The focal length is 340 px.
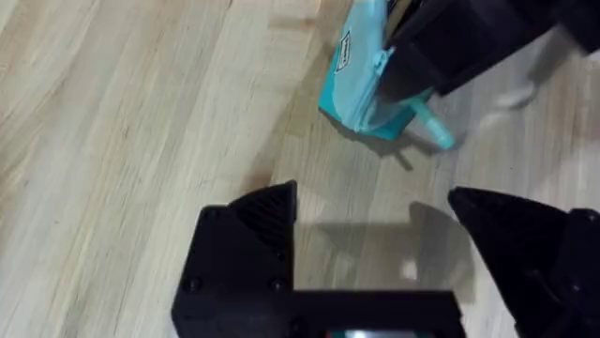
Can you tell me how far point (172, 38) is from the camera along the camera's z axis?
34.6 centimetres

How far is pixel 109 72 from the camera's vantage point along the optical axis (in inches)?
13.46

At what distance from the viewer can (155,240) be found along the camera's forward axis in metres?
0.301

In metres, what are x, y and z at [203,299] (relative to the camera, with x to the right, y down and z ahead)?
(-0.033, 0.045, 0.122)

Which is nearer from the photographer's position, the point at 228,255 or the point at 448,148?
the point at 228,255

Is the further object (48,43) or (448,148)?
(48,43)

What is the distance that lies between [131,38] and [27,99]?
0.119 meters

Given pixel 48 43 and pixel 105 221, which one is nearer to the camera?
pixel 105 221

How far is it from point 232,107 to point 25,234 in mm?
219

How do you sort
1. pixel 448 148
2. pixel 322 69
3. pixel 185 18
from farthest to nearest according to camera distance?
pixel 185 18, pixel 322 69, pixel 448 148

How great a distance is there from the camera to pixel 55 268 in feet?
0.985

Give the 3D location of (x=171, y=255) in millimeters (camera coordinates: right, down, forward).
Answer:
(-110, 72, 297)

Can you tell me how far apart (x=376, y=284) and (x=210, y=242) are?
0.593ft

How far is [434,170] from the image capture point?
0.988 feet

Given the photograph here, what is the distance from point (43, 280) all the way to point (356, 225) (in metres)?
0.277

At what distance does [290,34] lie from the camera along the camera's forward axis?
340 mm

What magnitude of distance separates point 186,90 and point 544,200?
33.7 cm

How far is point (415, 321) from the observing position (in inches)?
3.91

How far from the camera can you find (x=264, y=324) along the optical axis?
0.109 metres

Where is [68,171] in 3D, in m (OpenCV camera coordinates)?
(-0.214, -0.001, 0.321)

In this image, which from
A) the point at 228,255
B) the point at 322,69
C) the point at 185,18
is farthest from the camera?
the point at 185,18

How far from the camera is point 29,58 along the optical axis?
0.351 metres

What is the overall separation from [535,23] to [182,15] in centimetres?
32.3
